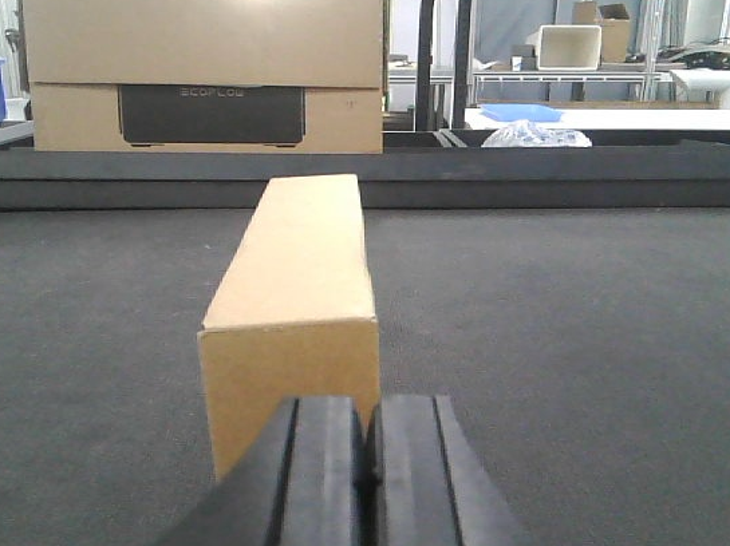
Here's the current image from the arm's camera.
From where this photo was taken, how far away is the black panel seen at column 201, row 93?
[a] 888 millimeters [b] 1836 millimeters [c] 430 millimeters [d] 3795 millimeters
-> a
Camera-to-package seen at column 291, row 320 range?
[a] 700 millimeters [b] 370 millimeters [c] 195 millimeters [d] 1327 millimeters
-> c
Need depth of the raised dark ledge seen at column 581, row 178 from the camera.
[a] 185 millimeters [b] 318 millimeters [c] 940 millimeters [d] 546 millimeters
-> c
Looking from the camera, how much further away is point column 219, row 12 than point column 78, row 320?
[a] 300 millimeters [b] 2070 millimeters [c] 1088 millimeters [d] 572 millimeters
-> a
